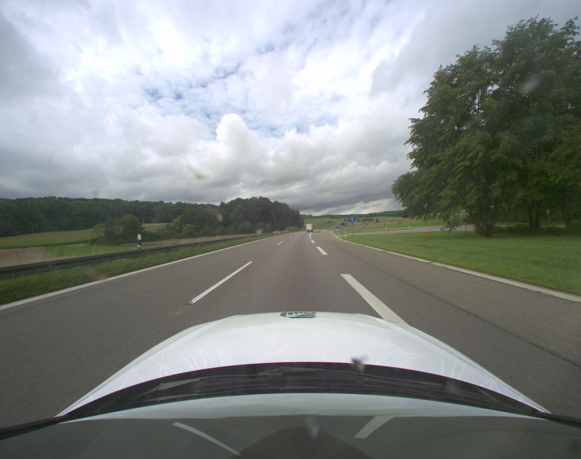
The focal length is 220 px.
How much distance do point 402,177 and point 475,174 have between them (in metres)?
5.88

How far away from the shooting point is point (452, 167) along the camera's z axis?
59.1 ft

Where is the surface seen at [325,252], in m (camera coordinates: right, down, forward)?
(2.22, 1.46, 13.92)

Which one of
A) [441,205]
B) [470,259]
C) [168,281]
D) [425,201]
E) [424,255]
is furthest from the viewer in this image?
[425,201]

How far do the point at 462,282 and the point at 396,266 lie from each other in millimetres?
2808

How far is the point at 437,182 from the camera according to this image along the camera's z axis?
73.6 feet

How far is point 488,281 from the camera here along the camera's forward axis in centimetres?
579

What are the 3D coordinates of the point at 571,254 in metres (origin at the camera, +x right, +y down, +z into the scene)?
(10.00, 0.87, 7.60)

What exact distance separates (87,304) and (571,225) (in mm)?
30623

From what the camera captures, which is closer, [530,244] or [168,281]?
[168,281]

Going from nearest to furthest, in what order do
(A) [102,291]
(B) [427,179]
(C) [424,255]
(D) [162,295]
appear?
(D) [162,295] < (A) [102,291] < (C) [424,255] < (B) [427,179]

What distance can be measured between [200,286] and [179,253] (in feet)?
23.4

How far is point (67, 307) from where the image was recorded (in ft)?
14.8

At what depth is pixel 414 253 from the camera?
11.5m

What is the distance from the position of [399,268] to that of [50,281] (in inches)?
419

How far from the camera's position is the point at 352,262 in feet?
32.3

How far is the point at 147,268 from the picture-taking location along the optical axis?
898 cm

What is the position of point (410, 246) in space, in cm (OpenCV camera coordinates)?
(738, 102, 1333)

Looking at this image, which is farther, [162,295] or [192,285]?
[192,285]

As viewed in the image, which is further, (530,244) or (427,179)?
(427,179)

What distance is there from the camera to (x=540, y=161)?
592 inches

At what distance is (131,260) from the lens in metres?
9.10

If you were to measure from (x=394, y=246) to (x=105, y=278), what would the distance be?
1499 centimetres
